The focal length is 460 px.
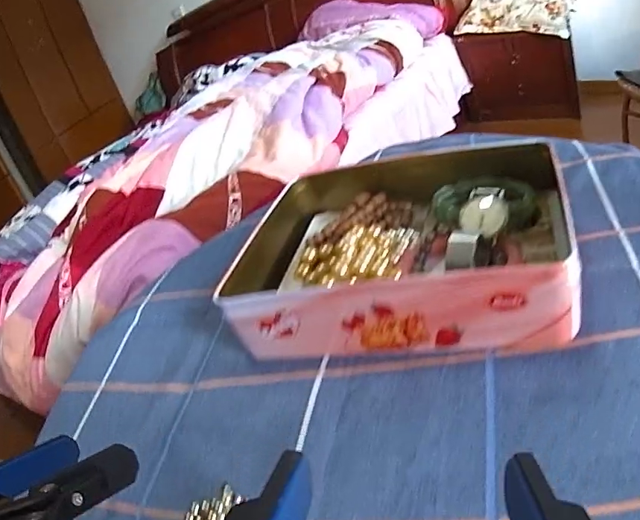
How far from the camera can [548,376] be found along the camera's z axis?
18.4cm

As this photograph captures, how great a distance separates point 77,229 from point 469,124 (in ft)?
5.82

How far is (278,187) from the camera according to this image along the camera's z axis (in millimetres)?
771

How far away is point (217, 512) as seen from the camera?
0.18 m

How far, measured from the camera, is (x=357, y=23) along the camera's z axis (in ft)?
6.08

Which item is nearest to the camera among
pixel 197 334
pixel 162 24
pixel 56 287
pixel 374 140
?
pixel 197 334

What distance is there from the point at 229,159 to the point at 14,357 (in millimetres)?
646

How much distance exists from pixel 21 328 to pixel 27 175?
97.01 inches

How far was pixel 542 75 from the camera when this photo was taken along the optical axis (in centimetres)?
177.0

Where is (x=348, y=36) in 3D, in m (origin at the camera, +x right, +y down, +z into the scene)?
(0.081, -0.966, 1.792)

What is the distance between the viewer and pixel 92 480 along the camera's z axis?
153 millimetres

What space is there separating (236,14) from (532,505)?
2.87 m

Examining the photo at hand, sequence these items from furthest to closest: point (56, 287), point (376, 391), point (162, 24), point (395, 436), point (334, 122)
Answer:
point (162, 24) > point (334, 122) > point (56, 287) > point (376, 391) > point (395, 436)

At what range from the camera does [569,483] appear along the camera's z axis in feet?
0.46

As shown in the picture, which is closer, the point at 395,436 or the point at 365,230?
the point at 395,436

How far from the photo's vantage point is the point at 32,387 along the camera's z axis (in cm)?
79.2

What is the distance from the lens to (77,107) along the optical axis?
300.7 cm

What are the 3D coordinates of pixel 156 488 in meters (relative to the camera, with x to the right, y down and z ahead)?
(-0.096, 0.120, 0.220)

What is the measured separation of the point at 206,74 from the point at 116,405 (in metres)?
2.33

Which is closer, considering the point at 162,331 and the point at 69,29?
the point at 162,331

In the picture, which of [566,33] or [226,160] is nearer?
[226,160]

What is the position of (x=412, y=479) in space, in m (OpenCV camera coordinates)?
(0.037, 0.091, 0.171)

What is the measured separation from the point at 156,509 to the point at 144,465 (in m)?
0.04
